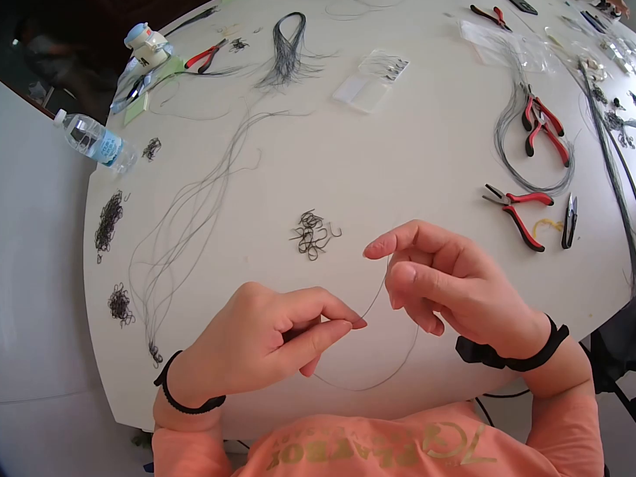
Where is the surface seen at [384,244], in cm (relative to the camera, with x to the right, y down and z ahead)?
(4.6, 0.4, 18.3)

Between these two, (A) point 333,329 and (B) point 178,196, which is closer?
(A) point 333,329

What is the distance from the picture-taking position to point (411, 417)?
0.694 ft

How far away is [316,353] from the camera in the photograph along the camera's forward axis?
0.170 meters

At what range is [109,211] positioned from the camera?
16.45 inches

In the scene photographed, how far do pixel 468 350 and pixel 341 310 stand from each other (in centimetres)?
16.0

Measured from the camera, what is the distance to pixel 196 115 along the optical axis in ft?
1.378

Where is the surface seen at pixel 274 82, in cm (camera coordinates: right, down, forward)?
(-8.0, -26.7, 39.7)

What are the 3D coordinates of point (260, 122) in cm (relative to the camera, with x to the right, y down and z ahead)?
(-9.3, -18.0, 38.5)

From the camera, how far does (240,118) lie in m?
0.396

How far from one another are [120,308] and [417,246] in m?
0.477

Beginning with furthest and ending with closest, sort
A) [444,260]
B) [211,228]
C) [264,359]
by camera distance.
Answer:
[211,228]
[444,260]
[264,359]

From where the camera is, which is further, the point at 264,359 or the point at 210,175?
the point at 210,175

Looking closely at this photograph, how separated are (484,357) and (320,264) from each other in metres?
0.221

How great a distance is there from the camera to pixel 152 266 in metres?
0.378

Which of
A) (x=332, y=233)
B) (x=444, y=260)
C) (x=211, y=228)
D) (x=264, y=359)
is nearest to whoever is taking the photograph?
(x=264, y=359)

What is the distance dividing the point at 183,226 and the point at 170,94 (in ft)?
1.103

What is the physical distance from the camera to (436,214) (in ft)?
1.015

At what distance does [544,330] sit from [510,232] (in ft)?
0.545

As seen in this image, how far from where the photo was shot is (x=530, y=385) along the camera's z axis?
20.7 centimetres

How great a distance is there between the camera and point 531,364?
0.579 ft

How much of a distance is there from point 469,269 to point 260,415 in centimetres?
31.8

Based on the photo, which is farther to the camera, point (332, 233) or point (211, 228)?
point (211, 228)
